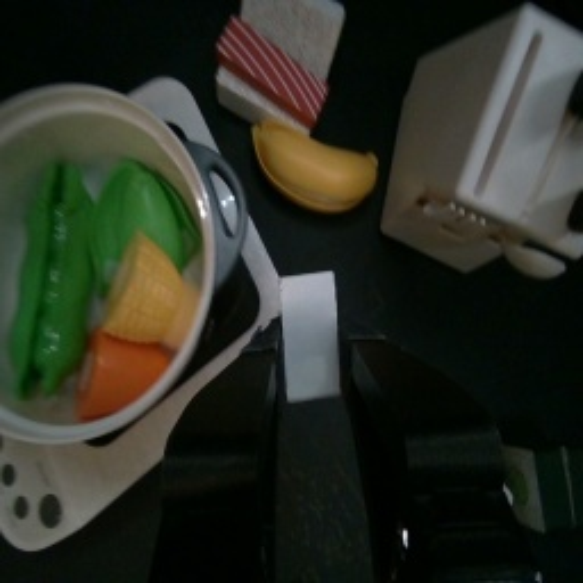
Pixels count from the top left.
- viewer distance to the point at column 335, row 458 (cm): 23
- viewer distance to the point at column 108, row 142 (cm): 17
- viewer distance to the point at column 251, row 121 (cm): 25
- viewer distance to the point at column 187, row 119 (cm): 22
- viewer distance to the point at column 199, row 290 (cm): 16
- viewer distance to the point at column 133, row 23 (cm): 25
